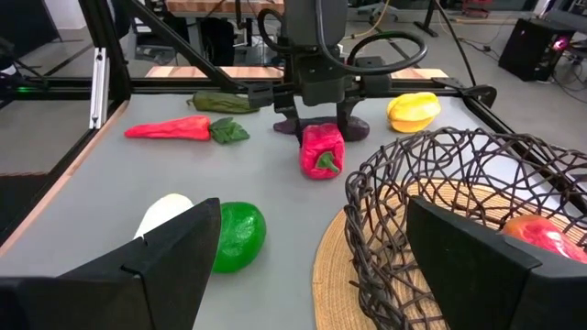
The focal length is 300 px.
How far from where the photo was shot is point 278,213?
0.379m

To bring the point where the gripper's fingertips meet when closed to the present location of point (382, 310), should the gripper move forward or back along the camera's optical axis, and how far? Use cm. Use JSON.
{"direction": "forward", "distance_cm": 10.6}

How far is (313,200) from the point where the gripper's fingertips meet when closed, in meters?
0.292

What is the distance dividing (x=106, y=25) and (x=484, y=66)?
11.782 ft

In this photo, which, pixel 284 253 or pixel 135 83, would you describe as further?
pixel 135 83

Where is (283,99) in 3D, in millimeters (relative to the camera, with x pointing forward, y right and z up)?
(377, -9, 79)

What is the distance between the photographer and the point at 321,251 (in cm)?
33.4

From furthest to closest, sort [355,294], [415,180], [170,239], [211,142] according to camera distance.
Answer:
[211,142], [415,180], [355,294], [170,239]

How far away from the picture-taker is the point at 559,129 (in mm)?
2156

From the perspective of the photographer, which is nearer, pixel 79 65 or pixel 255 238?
pixel 255 238

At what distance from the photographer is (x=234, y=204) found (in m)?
0.313

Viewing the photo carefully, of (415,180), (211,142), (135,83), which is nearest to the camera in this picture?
(415,180)

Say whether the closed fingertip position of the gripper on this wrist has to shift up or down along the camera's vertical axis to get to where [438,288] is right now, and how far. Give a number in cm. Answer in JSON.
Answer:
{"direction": "down", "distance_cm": 1.8}

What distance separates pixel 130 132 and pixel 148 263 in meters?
0.494

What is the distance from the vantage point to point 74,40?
130.75 inches

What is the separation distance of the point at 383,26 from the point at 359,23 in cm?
33.0

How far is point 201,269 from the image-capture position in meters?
0.088

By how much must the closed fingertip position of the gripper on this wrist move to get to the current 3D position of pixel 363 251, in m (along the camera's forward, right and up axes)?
(0.115, 0.044, -0.049)

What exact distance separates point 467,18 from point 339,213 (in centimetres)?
513.1

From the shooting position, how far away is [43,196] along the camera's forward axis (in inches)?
15.29

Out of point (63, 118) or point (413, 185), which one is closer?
point (413, 185)

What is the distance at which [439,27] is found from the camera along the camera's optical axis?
4.035m

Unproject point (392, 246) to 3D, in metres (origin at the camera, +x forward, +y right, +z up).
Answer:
(0.334, 0.113, -0.094)

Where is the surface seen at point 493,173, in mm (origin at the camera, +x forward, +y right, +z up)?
(451, 310, -18)

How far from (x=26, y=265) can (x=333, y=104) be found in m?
0.517

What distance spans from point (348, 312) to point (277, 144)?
0.934 feet

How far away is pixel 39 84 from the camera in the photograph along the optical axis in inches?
23.86
